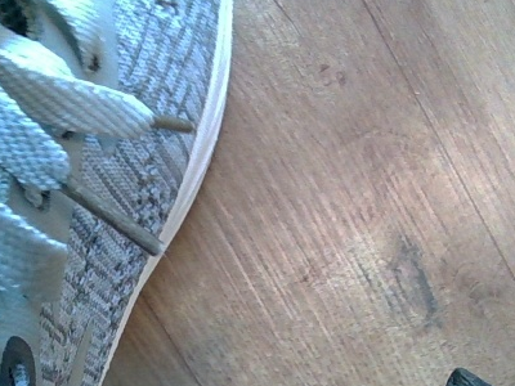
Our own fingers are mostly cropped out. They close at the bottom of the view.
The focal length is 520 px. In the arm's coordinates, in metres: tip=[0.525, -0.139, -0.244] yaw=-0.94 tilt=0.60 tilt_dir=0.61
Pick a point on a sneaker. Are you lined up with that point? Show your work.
Sneaker: pixel (0, 119)
Spot straight below the gripper: (209, 352)
Error right in the image ≈ -0.036 m
Error up in the image ≈ 0.040 m
Image right, in the arm's axes = (cos(yaw), sin(yaw)) = (cos(-0.94), sin(-0.94)) = (0.590, -0.808)
Image up, in the arm's axes = (-sin(yaw), cos(yaw)) = (0.808, 0.590)
Move = error right × image right + error up × image up = -0.036 × (0.590, -0.808) + 0.040 × (0.808, 0.590) = (0.011, 0.053) m
Goal = tip + move = (0.525, -0.139) + (0.011, 0.053) = (0.536, -0.086) m
Distance to move = √(0.011² + 0.053²) = 0.054 m
Lined up (within 0.02 m)? 0.054 ≥ 0.02, so no
